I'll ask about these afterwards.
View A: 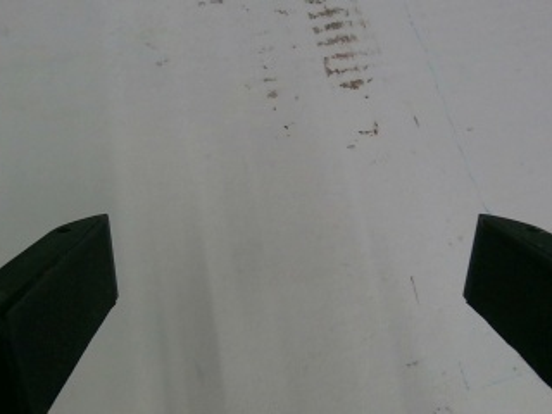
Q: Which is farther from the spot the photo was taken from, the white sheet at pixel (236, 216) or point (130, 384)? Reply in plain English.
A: The white sheet at pixel (236, 216) is further.
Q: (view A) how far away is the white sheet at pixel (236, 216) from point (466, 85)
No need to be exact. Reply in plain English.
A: approx 19 cm
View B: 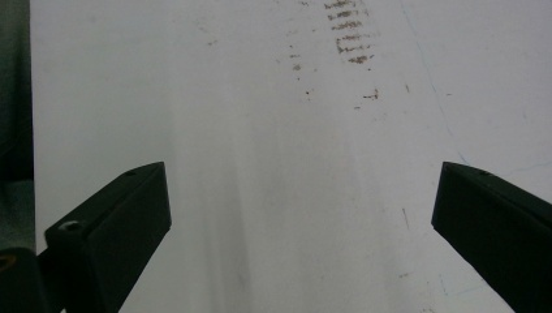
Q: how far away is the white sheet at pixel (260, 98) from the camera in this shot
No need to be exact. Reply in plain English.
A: The depth is 21 cm.
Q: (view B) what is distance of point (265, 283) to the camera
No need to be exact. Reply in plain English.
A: Estimated at 18 cm.
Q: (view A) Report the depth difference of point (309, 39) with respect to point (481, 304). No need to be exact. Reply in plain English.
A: Depth difference is 15 cm.
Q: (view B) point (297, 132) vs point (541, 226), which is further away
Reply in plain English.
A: Point (297, 132) sits farther back.
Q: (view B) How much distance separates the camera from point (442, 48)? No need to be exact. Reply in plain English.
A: Close to 25 cm.
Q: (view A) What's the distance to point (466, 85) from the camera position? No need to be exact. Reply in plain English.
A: It's about 26 cm away.
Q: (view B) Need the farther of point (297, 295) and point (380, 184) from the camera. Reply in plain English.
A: Point (380, 184) is deeper.
